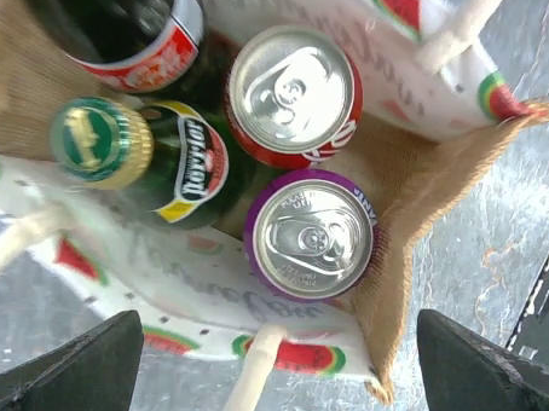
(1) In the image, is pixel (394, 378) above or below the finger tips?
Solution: Below
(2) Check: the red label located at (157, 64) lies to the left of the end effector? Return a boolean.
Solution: True
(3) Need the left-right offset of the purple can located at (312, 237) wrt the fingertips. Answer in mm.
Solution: Right by 15 mm
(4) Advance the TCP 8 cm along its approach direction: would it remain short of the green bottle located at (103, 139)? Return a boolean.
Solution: False
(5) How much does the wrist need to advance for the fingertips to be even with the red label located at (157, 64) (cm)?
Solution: Around 9.7 cm
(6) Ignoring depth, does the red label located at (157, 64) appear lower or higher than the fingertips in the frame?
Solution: Higher
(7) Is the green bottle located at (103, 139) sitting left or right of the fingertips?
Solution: Left
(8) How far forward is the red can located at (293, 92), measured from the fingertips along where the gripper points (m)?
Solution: Around 0.103 m
